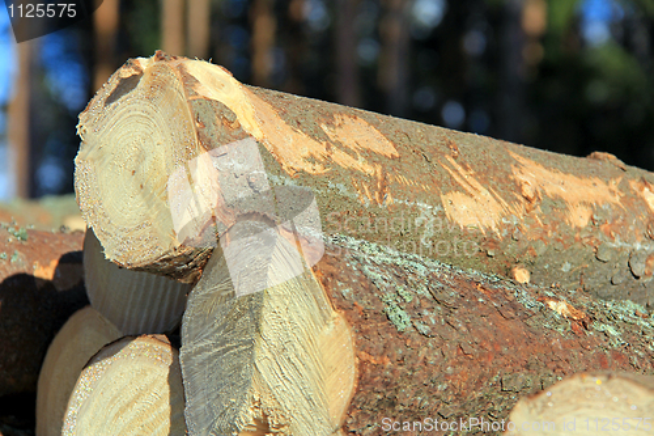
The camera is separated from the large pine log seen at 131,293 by 136.7 cm.
